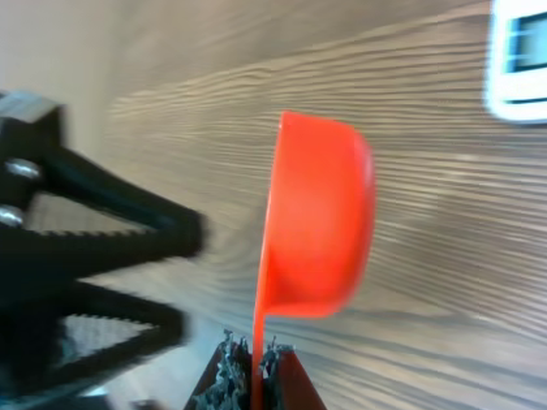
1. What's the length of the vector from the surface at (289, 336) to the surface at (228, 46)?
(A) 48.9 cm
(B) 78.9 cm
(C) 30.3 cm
(C) 30.3 cm
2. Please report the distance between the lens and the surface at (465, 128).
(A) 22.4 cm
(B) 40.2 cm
(A) 22.4 cm
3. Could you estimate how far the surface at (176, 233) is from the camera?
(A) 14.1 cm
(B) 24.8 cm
(A) 14.1 cm
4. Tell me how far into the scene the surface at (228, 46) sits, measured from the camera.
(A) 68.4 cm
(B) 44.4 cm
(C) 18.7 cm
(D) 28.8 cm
(B) 44.4 cm
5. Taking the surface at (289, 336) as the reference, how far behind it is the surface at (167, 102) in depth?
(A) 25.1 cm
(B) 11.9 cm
(A) 25.1 cm
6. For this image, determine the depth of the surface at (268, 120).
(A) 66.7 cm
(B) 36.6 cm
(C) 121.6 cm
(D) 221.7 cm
(B) 36.6 cm
